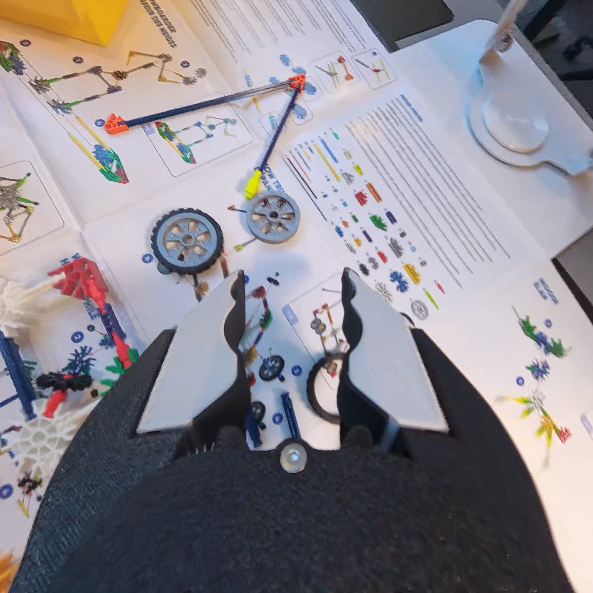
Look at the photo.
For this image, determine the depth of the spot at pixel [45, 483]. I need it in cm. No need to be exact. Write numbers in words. thirteen centimetres
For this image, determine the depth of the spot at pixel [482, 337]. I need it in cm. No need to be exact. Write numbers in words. nineteen centimetres
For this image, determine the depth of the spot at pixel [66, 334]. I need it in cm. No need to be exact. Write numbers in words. fifteen centimetres
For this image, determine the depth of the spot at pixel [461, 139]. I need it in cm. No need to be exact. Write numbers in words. twenty-two centimetres
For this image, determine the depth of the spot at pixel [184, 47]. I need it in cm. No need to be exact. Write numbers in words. twenty centimetres
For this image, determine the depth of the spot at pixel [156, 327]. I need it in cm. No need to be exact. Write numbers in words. sixteen centimetres
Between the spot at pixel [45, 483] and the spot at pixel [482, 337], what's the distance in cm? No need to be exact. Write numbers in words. twenty-nine centimetres
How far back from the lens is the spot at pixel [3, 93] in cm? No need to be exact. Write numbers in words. seventeen centimetres
